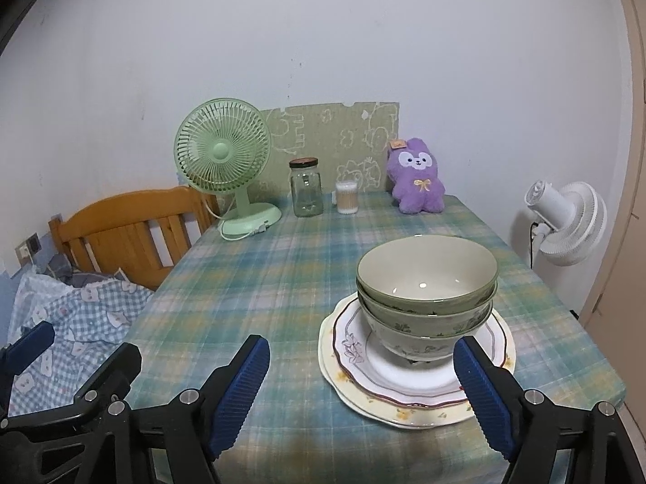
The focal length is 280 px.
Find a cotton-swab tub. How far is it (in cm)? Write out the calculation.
Position in the image: (347, 197)
Endpoints: (345, 181), (347, 214)
Apparent span = √((347 − 345)² + (214 − 181)²) = 33 px
Actual span ≈ 8.4 cm
Distance = focal length × actual span ÷ apparent span = 280 × 8.4 ÷ 33 = 71.3 cm
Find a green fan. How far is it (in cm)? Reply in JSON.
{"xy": [225, 159], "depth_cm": 49.3}
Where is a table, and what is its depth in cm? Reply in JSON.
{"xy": [272, 299], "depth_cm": 40.9}
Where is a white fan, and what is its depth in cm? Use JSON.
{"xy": [569, 224], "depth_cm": 66.1}
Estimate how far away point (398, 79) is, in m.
0.639
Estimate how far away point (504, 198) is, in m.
0.844
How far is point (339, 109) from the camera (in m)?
0.676
